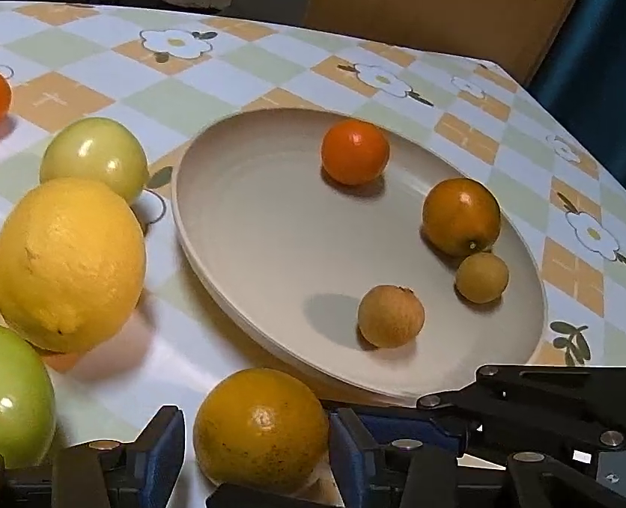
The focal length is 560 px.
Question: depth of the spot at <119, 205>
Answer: Around 18.6 centimetres

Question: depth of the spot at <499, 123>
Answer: Around 50.1 centimetres

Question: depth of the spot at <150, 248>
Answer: Around 24.0 centimetres

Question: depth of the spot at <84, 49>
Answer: Around 35.0 centimetres

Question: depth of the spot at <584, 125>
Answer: Around 67.4 centimetres

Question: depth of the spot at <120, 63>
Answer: Around 35.1 centimetres

